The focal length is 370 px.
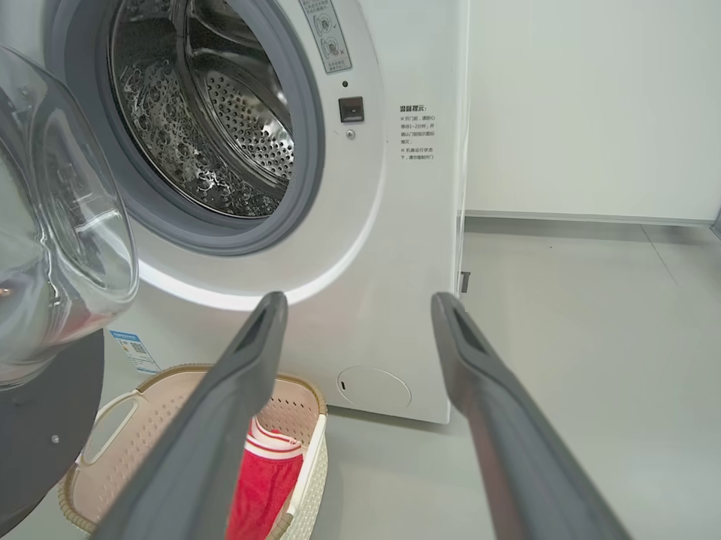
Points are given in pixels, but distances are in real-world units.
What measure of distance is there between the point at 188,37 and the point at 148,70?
121 mm

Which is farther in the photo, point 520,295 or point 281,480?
point 520,295

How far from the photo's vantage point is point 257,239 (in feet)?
1.346

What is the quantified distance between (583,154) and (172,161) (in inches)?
31.68

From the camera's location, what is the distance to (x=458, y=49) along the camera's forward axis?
26.8 cm

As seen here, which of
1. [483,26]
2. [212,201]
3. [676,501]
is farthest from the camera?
[483,26]

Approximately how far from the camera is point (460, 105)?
28.8 centimetres

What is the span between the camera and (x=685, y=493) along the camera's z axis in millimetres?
415

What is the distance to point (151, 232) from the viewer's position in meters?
0.444

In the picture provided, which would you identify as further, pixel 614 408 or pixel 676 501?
pixel 614 408

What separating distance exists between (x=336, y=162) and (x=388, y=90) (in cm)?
8.1

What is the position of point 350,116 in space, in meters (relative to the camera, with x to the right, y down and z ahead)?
(-0.009, -0.130, 0.323)

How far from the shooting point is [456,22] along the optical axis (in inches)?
10.26

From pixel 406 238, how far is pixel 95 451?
0.426 m

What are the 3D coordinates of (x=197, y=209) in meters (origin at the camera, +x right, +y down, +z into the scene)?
(-0.217, -0.080, 0.485)

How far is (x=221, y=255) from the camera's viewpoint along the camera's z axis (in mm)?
436

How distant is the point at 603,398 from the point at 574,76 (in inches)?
23.35

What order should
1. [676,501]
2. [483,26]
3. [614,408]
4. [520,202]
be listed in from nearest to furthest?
1. [676,501]
2. [614,408]
3. [483,26]
4. [520,202]

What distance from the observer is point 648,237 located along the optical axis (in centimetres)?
89.9

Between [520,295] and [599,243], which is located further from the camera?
[599,243]

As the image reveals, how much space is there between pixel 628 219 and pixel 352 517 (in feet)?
2.788

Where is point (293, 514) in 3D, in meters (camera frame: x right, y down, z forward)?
(-0.061, 0.221, 0.311)

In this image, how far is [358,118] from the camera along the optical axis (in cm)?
32.2
